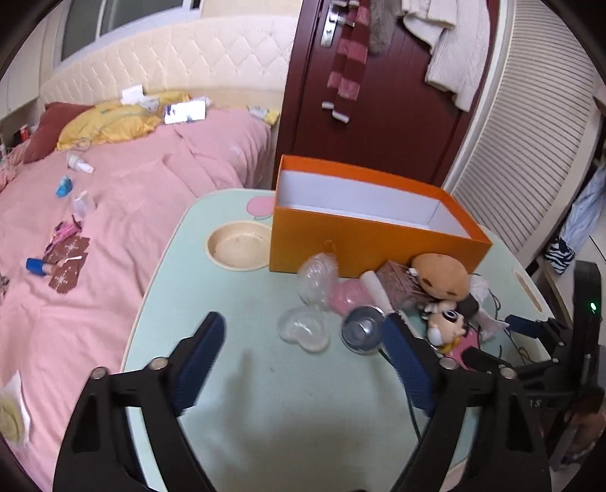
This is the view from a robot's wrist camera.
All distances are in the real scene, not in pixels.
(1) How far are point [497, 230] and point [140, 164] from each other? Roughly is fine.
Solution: about 111 cm
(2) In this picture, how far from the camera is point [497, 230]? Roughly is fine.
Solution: about 62 cm
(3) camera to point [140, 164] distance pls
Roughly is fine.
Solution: about 42 cm
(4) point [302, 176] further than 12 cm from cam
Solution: yes
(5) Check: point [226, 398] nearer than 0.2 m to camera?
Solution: yes
